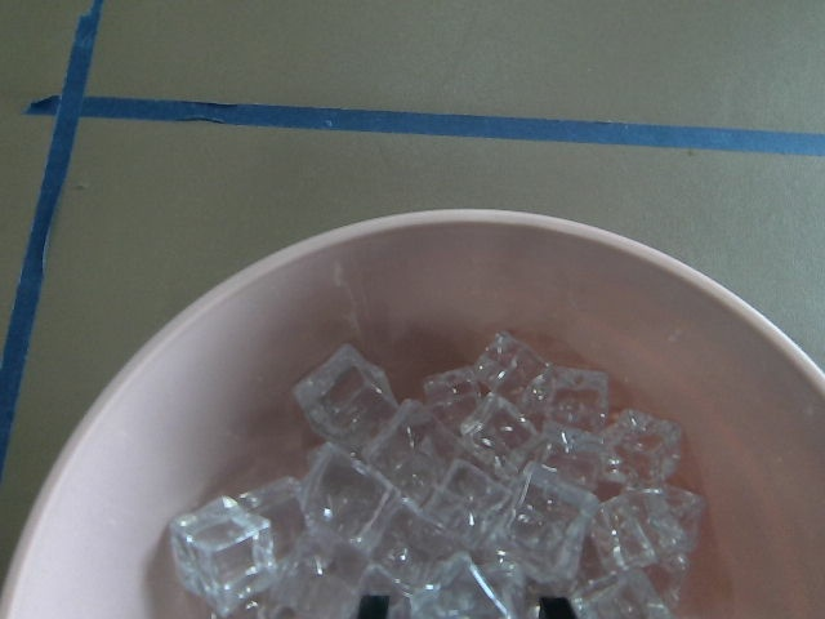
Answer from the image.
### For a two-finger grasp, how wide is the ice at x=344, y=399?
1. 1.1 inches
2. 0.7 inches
1.

